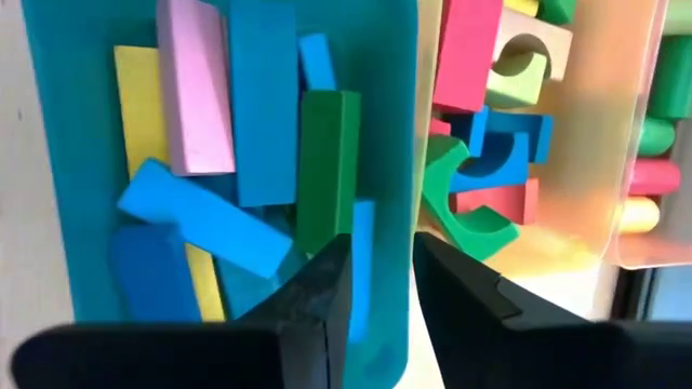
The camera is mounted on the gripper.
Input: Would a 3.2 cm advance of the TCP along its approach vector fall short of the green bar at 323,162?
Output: Yes.
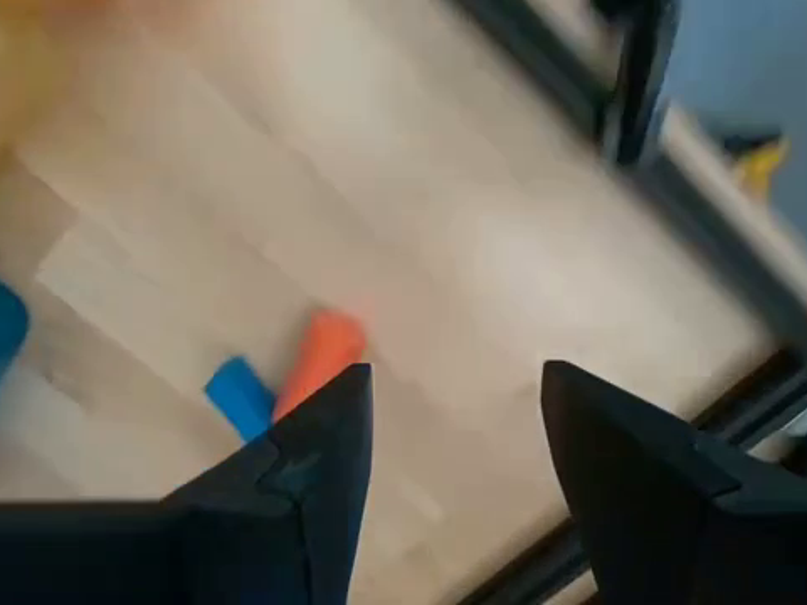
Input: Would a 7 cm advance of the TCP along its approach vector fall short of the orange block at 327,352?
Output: Yes.
